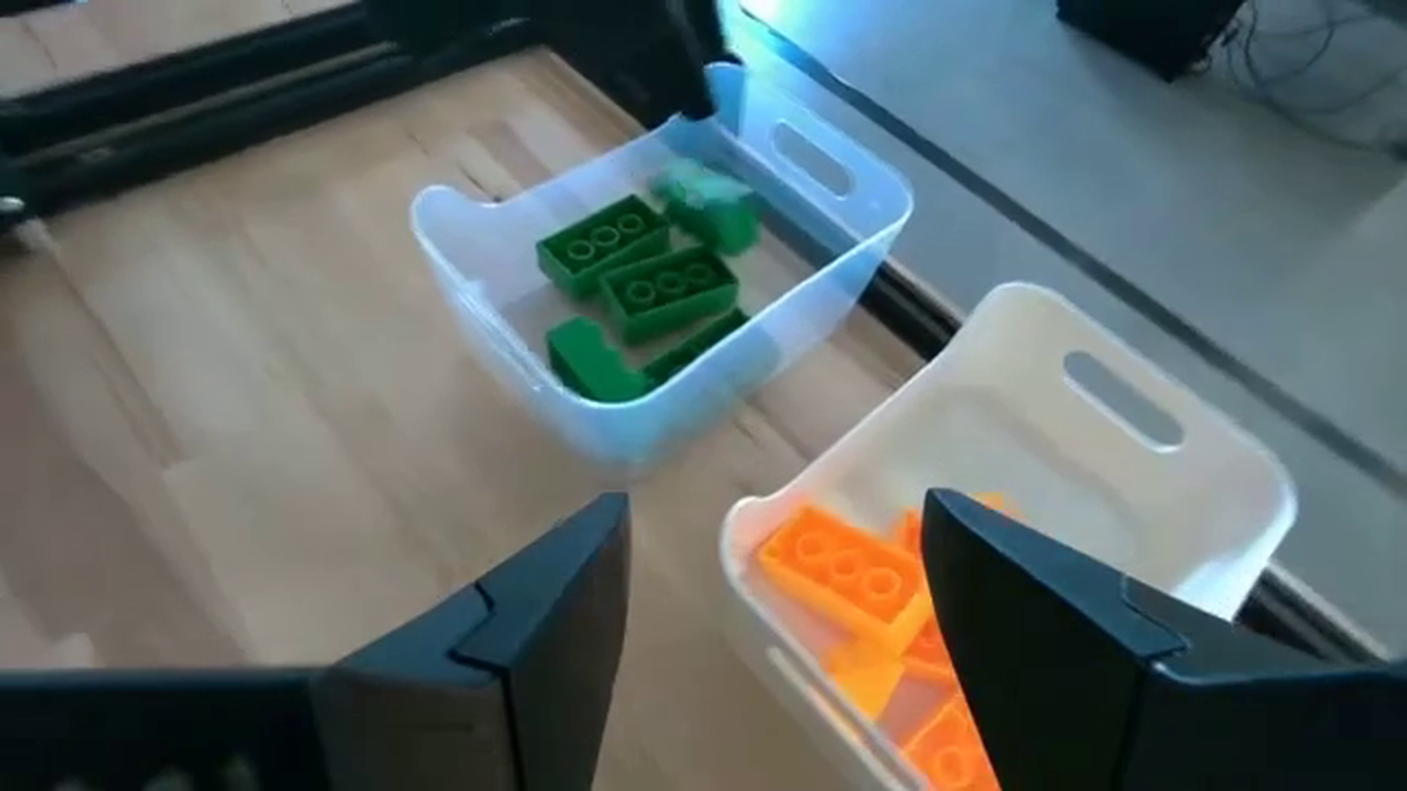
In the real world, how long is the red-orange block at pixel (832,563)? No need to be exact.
Somewhere around 64 mm.
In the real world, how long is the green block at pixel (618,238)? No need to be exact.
Somewhere around 69 mm.
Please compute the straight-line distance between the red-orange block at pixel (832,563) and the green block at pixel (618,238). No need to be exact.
~199 mm
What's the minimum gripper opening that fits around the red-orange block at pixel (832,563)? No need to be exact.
The red-orange block at pixel (832,563): about 36 mm.
